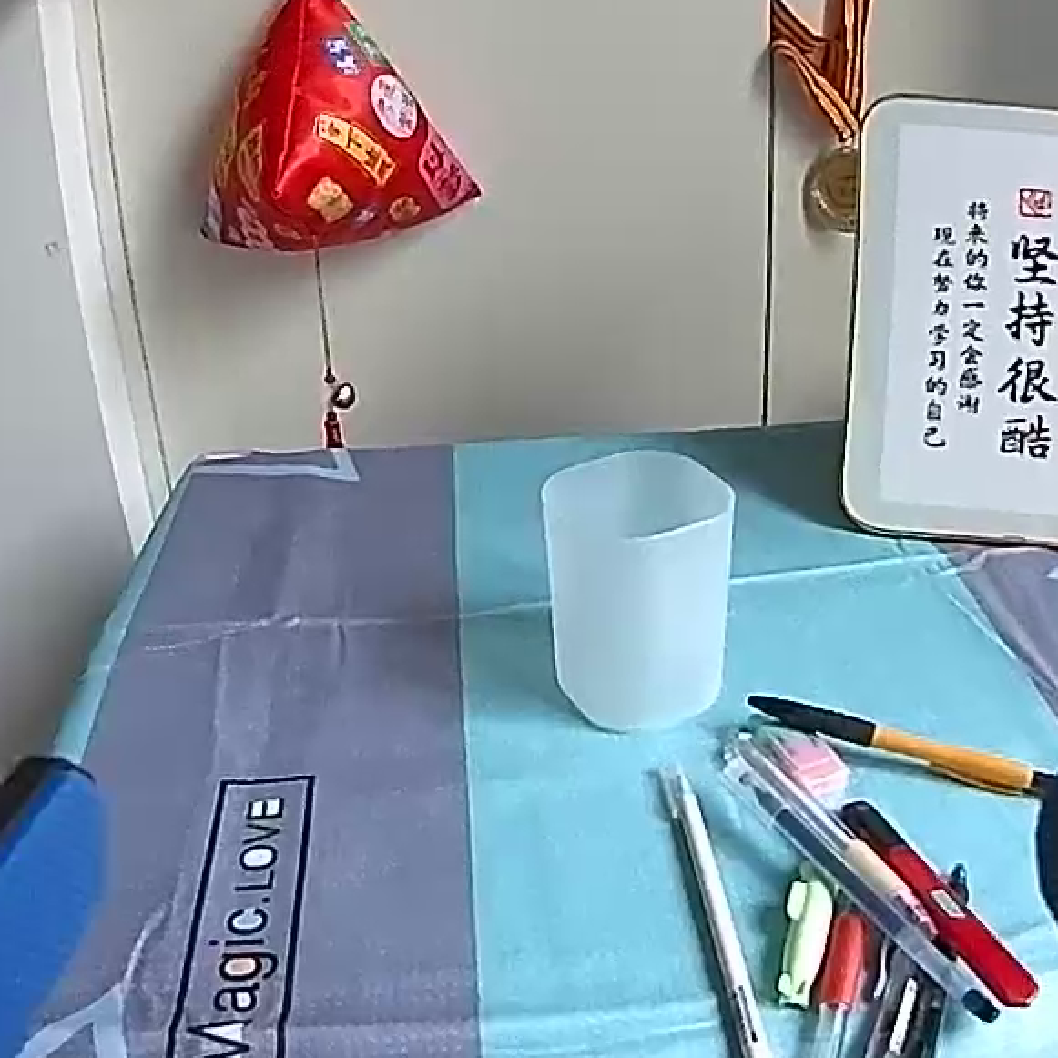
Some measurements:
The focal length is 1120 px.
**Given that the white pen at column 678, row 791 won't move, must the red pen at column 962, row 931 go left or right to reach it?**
left

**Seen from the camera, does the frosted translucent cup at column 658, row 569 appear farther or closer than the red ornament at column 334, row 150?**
closer

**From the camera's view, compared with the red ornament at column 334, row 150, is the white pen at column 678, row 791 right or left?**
right

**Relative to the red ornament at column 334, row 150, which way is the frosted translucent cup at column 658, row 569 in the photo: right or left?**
right

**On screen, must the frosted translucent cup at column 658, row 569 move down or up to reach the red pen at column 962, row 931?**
down

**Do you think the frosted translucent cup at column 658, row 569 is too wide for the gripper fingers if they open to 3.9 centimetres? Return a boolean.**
true

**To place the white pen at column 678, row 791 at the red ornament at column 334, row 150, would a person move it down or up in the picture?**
up

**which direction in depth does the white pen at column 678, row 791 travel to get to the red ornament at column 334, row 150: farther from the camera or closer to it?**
farther

